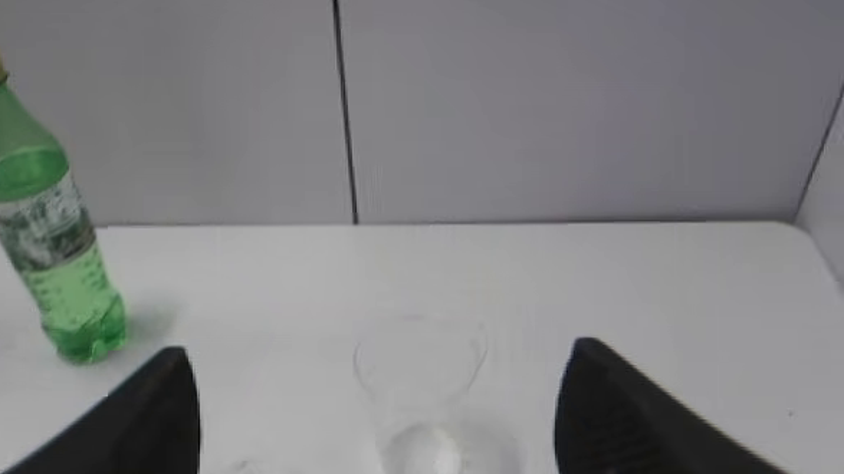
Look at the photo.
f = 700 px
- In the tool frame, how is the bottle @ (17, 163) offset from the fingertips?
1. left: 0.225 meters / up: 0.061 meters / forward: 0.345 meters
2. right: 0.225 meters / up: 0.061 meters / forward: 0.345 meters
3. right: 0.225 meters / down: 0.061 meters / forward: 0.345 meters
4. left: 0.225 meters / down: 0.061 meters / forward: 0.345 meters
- 4
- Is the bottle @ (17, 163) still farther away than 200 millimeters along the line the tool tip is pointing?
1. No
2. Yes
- 2
